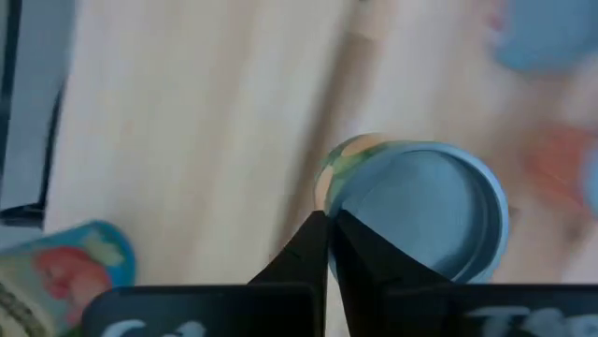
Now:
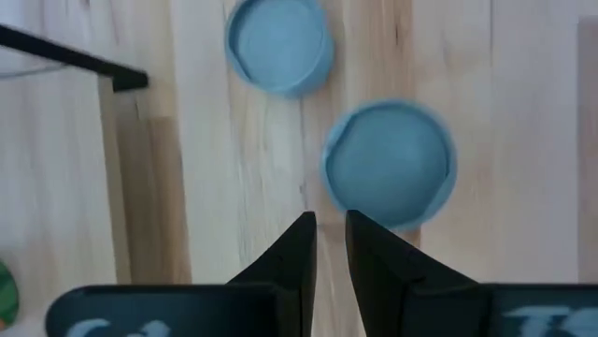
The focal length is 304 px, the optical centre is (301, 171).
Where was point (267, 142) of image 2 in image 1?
[469, 100]
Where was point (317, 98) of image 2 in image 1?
[543, 76]
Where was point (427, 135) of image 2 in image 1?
out of view
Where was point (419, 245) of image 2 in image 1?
[573, 246]
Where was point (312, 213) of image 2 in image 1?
on the gripper
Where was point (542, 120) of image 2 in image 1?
out of view
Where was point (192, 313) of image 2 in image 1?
on the gripper
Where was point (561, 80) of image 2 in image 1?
out of view
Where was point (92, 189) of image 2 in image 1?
[299, 81]
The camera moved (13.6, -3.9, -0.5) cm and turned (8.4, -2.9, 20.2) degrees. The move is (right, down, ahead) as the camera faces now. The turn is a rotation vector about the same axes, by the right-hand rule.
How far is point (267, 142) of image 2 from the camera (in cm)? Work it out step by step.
Same point in image 1: (469, 100)
Lens distortion: small
Corrected for the turn = (469, 100) rotated by (-8.4, 2.9, -20.2) degrees = (455, 88)
Disparity in x = 455 - 267 = 188 px
Pixels from centre = 455 - 301 = 154 px
Depth = (focal length * move right - pixels from centre * move ahead) / disparity = (304 * 13.6 - 154 * (-0.5)) / 188 = (4134.4 - (-77)) / 188 = 4211.4 / 188 = 22.4 cm
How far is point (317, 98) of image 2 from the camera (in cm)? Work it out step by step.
Same point in image 1: (543, 76)
Lens distortion: small
Corrected for the turn = (543, 76) rotated by (-8.4, 2.9, -20.2) degrees = (515, 42)
Disparity in x = 515 - 317 = 198 px
Pixels from centre = 515 - 301 = 214 px
Depth = (focal length * move right - pixels from centre * move ahead) / disparity = (304 * 13.6 - 214 * (-0.5)) / 198 = (4134.4 - (-107)) / 198 = 4241.4 / 198 = 21.4 cm
